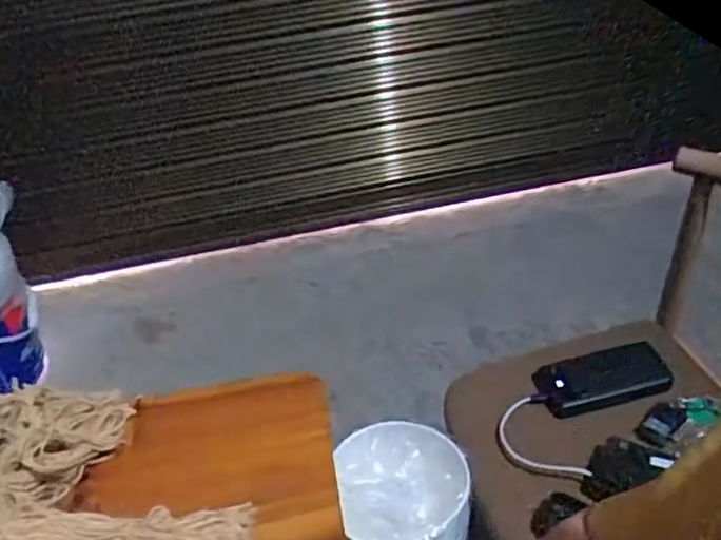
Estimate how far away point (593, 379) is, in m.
0.832
